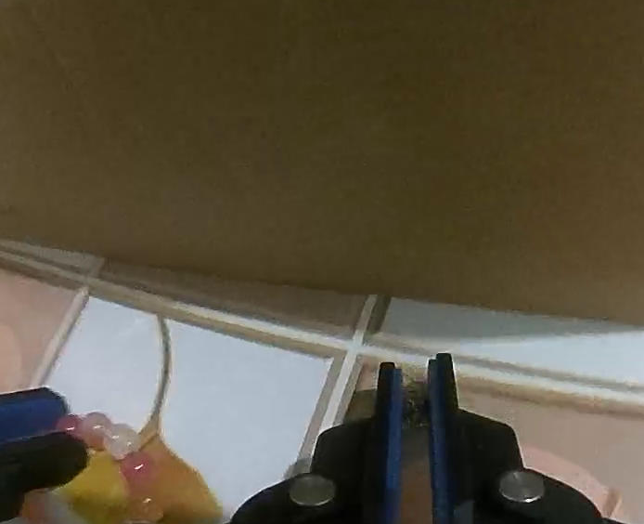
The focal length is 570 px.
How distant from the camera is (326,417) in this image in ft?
0.443

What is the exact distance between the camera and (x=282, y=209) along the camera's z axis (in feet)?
0.416

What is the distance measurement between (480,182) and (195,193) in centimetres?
6.7

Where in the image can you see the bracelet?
[110,443]

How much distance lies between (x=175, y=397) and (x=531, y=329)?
95 millimetres

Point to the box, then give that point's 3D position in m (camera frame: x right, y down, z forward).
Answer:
(371, 89), at (0.008, -0.028, 0.088)

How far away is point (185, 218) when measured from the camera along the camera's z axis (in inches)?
5.70

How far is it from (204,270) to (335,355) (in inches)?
1.97

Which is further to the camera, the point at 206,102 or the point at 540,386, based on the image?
the point at 540,386

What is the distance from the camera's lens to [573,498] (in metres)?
0.074

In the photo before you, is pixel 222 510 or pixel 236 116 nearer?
pixel 236 116

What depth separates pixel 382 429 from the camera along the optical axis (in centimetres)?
9.5

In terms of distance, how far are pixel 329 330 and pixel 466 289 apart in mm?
38

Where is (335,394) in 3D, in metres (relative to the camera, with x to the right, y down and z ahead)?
(0.003, 0.032, 0.138)

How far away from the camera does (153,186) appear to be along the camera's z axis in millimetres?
135

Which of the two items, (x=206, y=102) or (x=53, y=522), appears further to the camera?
(x=53, y=522)

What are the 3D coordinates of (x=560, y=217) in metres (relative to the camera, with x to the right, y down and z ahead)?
(0.045, -0.008, 0.101)

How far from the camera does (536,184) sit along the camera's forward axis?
9.5 centimetres

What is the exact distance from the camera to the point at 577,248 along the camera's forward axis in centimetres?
10.7
